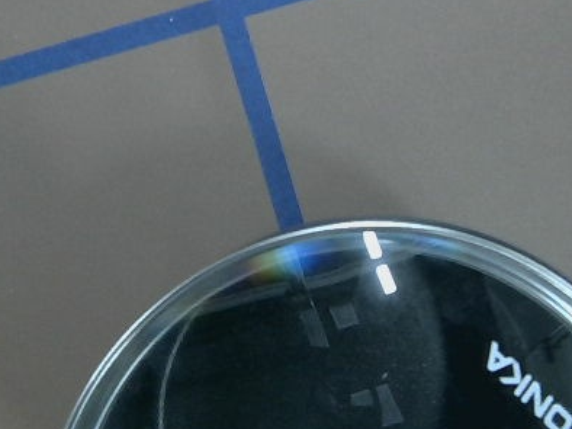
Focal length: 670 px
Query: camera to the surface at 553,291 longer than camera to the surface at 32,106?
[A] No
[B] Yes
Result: [A] No
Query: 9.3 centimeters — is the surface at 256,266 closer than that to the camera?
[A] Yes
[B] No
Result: [B] No
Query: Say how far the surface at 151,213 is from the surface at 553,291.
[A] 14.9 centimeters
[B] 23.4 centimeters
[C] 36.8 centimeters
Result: [A] 14.9 centimeters
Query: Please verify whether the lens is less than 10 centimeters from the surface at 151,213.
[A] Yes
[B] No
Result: [B] No
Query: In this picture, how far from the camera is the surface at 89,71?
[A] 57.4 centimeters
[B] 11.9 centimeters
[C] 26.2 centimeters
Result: [C] 26.2 centimeters
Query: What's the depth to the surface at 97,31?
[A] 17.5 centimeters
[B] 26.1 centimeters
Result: [B] 26.1 centimeters
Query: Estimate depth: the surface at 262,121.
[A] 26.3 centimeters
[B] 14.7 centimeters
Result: [A] 26.3 centimeters
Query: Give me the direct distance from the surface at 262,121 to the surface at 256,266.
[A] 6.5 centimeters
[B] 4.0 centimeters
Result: [A] 6.5 centimeters
